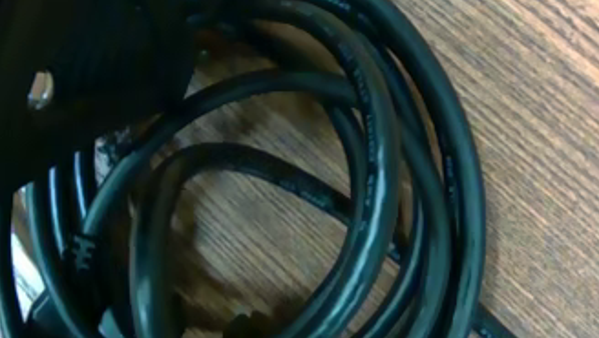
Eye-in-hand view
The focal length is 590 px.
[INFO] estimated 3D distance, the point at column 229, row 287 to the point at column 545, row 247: 7.7 centimetres
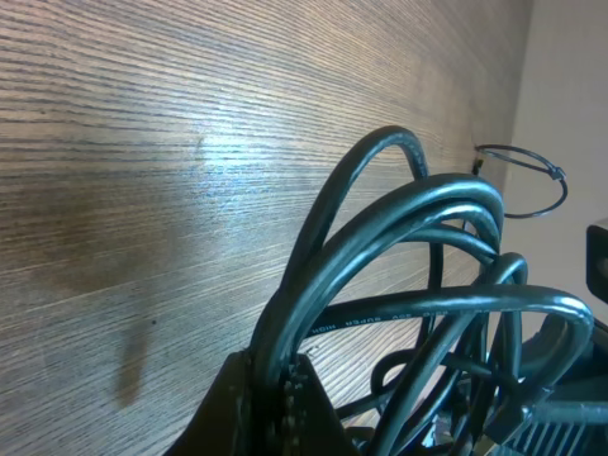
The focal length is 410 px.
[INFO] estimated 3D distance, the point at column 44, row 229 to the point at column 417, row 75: 34.6 centimetres
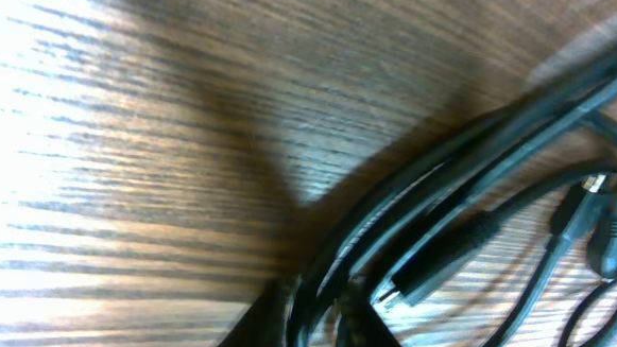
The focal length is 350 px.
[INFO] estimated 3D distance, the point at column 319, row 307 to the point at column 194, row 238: 4.3 centimetres
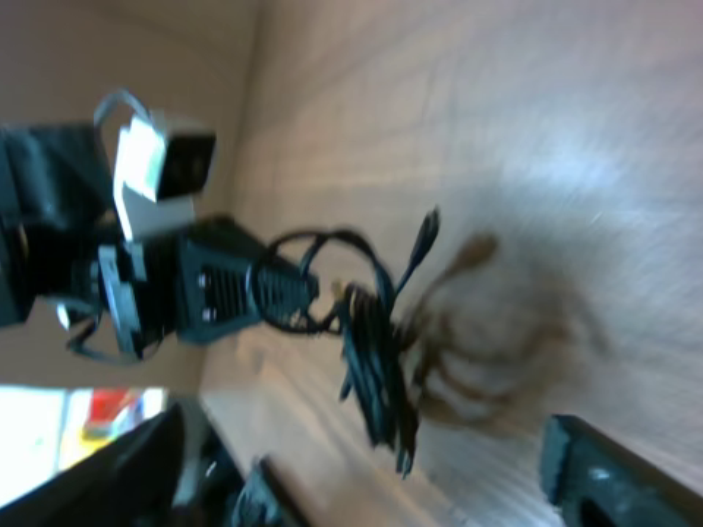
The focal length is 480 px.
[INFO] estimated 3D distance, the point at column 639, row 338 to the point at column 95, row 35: 90.8 centimetres
